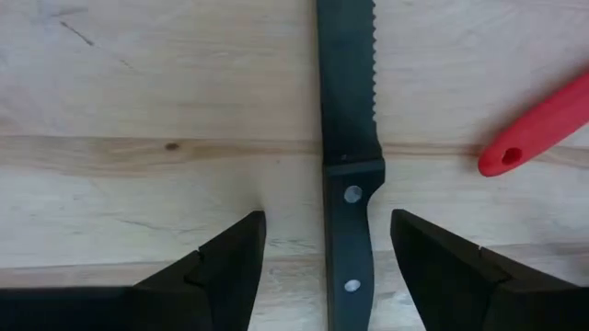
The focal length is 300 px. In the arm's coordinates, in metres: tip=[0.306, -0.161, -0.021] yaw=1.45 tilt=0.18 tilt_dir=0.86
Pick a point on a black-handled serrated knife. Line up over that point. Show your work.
Black-handled serrated knife: at (348, 184)
Spot straight below the gripper: (324, 220)
Error right in the picture ≈ 0.005 m
Error up in the picture ≈ 0.020 m
Picture right, in the arm's axes = (cos(yaw), sin(yaw)) = (cos(1.45), sin(1.45)) = (0.121, 0.993)
Picture up, in the arm's axes = (-sin(yaw), cos(yaw)) = (-0.993, 0.121)
Move = error right × picture right + error up × picture up = 0.005 × (0.121, 0.993) + 0.020 × (-0.993, 0.121) = (-0.019, 0.007) m
Goal = tip + move = (0.306, -0.161) + (-0.019, 0.007) = (0.287, -0.154) m
Length of the move = √((-0.019)² + 0.007²) = 0.02025 m
Lined up before the move (within 0.02 m)? 0.02025 ≥ 0.02, so no
